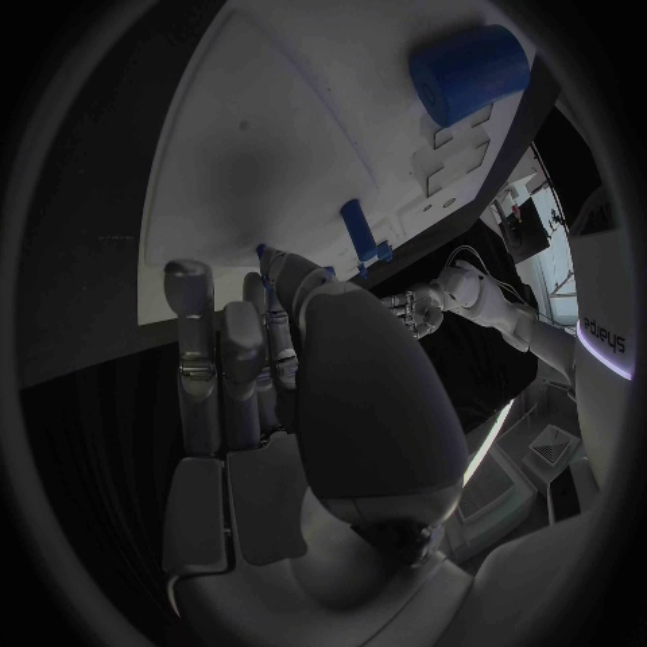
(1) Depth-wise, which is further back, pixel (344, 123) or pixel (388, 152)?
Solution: pixel (388, 152)
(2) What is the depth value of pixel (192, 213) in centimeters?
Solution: about 6.5 centimeters
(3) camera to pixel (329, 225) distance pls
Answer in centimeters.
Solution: about 14.3 centimeters
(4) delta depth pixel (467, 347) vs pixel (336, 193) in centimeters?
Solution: about 84.2 centimeters
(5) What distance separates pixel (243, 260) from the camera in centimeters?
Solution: about 12.3 centimeters
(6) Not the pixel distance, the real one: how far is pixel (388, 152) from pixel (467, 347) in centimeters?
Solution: about 127.6 centimeters
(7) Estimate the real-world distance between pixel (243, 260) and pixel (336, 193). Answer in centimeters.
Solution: about 7.6 centimeters
